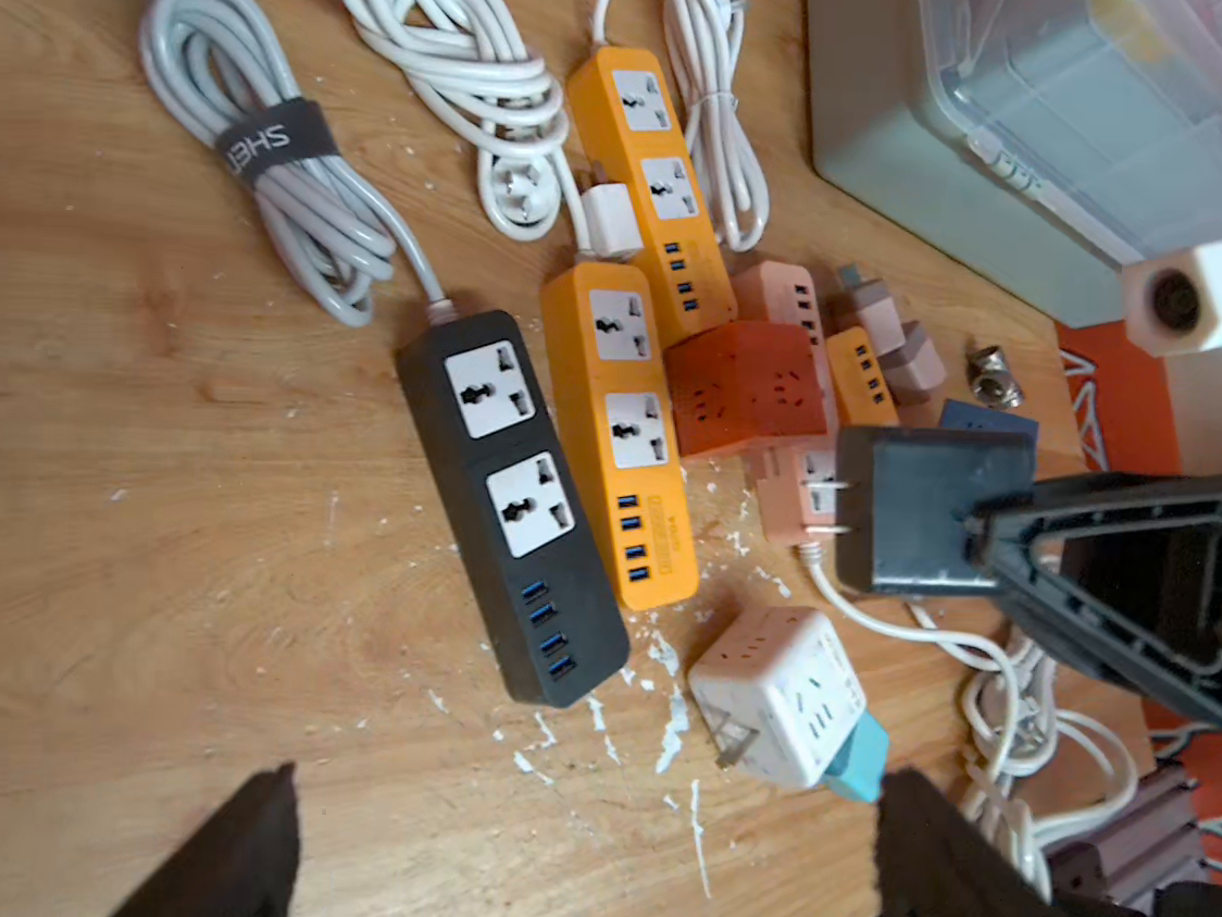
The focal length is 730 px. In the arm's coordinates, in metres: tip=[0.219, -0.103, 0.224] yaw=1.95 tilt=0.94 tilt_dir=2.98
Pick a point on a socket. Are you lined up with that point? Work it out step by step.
Socket: at (512, 505)
Where the gripper would land if lowered straight down: (234, 694)
Gap right in the image ≈ 0.094 m
Gap up in the image ≈ 0.067 m
Image right, in the arm's axes = (cos(yaw), sin(yaw)) = (cos(1.95), sin(1.95)) = (-0.370, 0.929)
Image up, in the arm's axes = (-sin(yaw), cos(yaw)) = (-0.929, -0.370)
Move = gap right × image right + gap up × image up = 0.094 × (-0.370, 0.929) + 0.067 × (-0.929, -0.370) = (-0.097, 0.063) m
Goal = tip + move = (0.219, -0.103) + (-0.097, 0.063) = (0.122, -0.040) m
Length of the move = √((-0.097)² + 0.063²) = 0.116 m
Lined up (within 0.02 m)? 0.116 ≥ 0.02, so no
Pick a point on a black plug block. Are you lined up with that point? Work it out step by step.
Black plug block: at (927, 508)
Where the gripper would land if lowered straight down: (234, 694)
Gap right in the image ≈ 0.150 m
Gap up in the image ≈ 0.052 m
Image right, in the arm's axes = (cos(yaw), sin(yaw)) = (cos(1.95), sin(1.95)) = (-0.370, 0.929)
Image up, in the arm's axes = (-sin(yaw), cos(yaw)) = (-0.929, -0.370)
Move = gap right × image right + gap up × image up = 0.150 × (-0.370, 0.929) + 0.052 × (-0.929, -0.370) = (-0.104, 0.120) m
Goal = tip + move = (0.219, -0.103) + (-0.104, 0.120) = (0.115, 0.017) m
Length of the move = √((-0.104)² + 0.120²) = 0.159 m
Lined up (within 0.02 m)? 0.159 ≥ 0.02, so no
